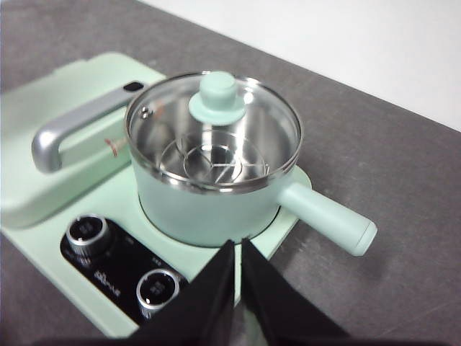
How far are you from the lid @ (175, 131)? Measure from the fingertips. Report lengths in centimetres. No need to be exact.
Something like 22cm.
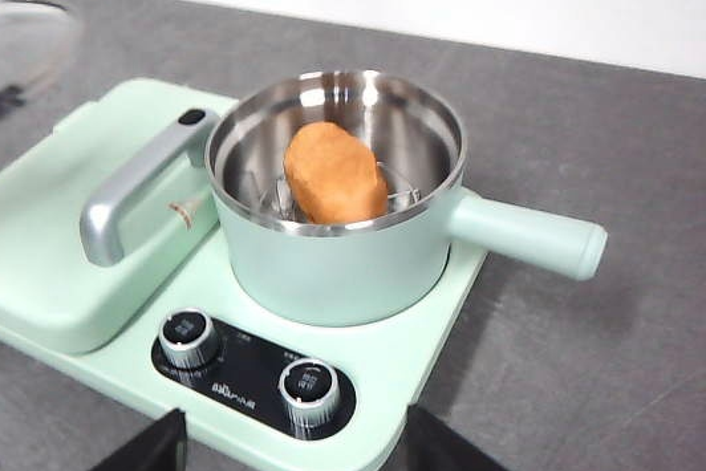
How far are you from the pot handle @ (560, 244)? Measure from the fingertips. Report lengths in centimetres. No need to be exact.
Something like 25cm.
